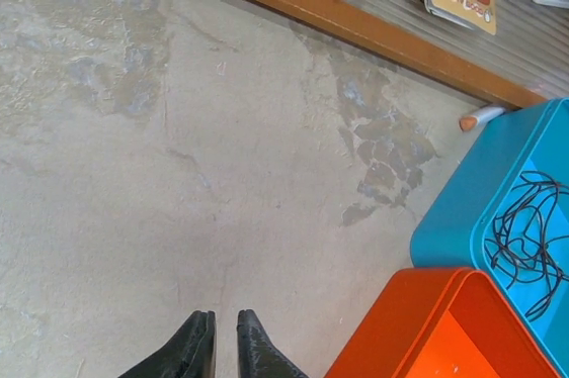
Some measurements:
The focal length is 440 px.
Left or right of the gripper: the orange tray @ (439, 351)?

right

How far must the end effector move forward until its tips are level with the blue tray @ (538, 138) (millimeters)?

193 mm

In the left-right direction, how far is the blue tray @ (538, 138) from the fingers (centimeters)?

22.3 cm right

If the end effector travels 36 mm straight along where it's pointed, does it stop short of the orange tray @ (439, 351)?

yes

